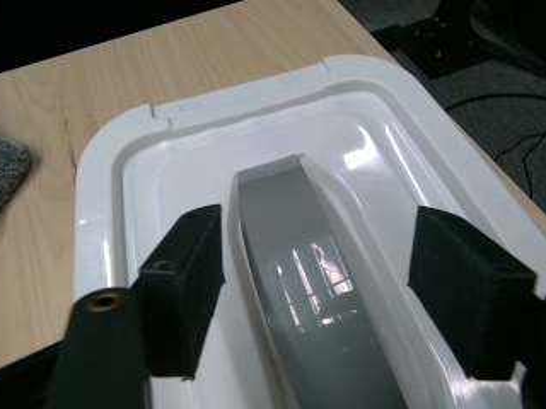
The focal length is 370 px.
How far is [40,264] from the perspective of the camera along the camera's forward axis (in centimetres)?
29.5

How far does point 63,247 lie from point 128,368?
292 mm

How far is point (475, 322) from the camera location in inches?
2.77

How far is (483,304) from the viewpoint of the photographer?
0.068 meters

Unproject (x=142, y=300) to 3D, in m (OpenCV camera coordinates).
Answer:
(-0.024, 0.018, 0.068)

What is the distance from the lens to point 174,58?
42.0cm

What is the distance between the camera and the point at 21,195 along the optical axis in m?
0.334

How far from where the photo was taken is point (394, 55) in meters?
1.409

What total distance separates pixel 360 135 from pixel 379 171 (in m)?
0.022

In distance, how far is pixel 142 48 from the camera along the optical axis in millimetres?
434

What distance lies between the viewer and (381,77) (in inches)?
7.29

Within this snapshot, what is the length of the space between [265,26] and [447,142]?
347mm

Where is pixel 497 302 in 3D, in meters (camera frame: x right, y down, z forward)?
(0.041, 0.018, 0.066)

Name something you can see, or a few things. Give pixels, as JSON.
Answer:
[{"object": "grey handle", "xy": [302, 282]}]

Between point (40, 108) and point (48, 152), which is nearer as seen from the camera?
point (48, 152)

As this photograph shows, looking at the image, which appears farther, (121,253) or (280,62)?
(280,62)

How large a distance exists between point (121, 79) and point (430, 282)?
16.12 inches
